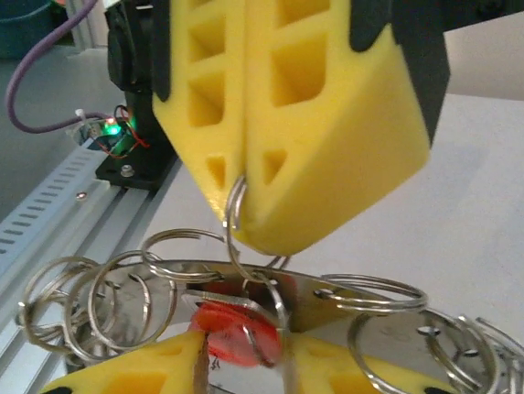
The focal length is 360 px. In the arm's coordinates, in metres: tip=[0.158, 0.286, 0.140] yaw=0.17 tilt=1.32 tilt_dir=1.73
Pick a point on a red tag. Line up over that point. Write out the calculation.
Red tag: pixel (218, 320)
Spot straight below the gripper: (244, 348)
Gap right in the image ≈ -0.008 m
Gap up in the image ≈ 0.003 m
Image right, in the arm's axes = (cos(yaw), sin(yaw)) = (cos(0.17), sin(0.17)) = (0.986, 0.169)
Image up, in the arm's axes = (-sin(yaw), cos(yaw)) = (-0.169, 0.986)
Move = gap right * image right + gap up * image up = -0.008 * (0.986, 0.169) + 0.003 * (-0.169, 0.986) = (-0.008, 0.002) m
Target = tip + move = (0.158, 0.286) + (-0.008, 0.002) = (0.150, 0.288) m
Distance to move = sqrt((-0.008)^2 + 0.002^2) = 0.008 m
Lined up before moving (within 0.02 m)? 0.008 < 0.02, so yes
